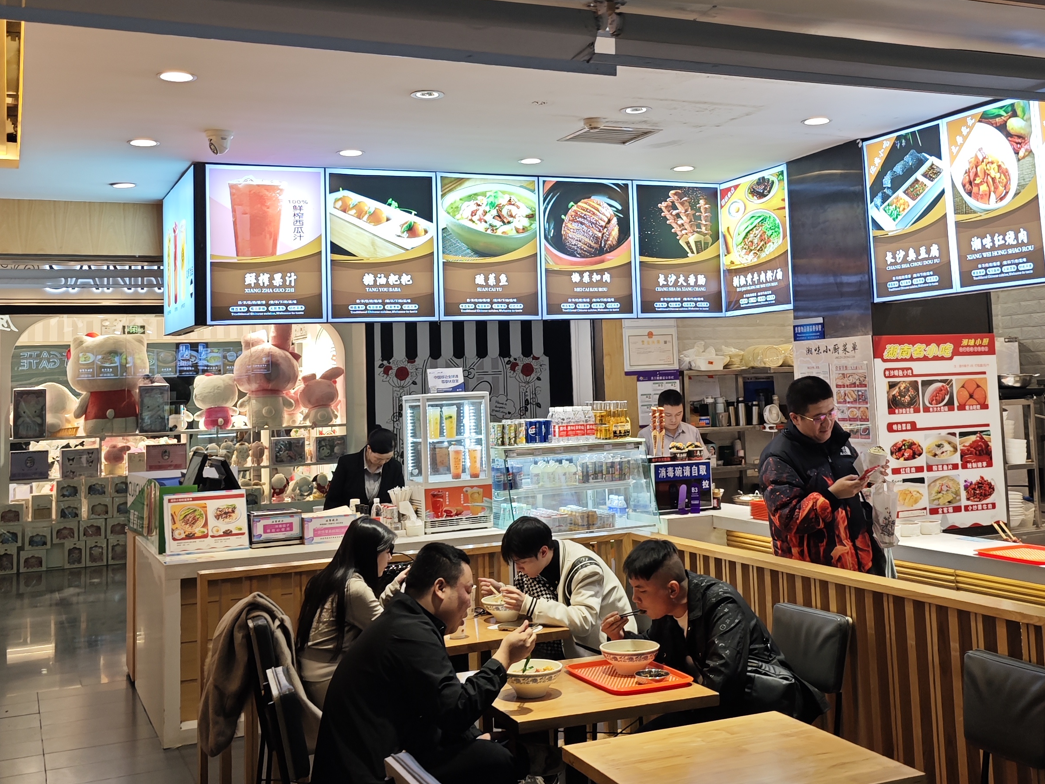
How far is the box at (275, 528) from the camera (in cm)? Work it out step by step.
Endpoints: (249, 529), (302, 525)
Actual size: about 29.4 cm
Size in pixels = sqrt((302 - 249)^2 + (529 - 525)^2) = 53 px
Focal length: about 1210 px
Depth = focal length * actual size / size in pixels = 1210 * 29.4 / 53 = 671.2 cm
